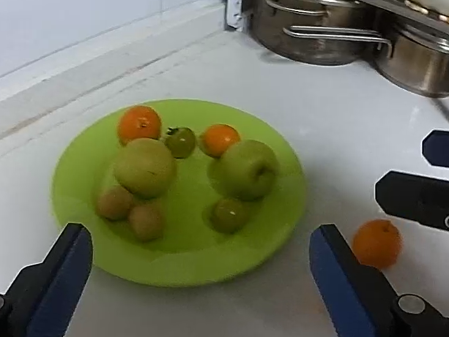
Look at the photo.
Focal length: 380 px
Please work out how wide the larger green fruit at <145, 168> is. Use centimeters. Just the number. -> 5
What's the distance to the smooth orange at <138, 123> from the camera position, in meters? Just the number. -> 0.35
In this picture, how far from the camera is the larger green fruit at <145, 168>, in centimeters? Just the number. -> 30
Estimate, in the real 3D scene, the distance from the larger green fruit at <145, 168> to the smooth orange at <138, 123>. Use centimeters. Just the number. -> 6
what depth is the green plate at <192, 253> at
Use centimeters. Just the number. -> 27
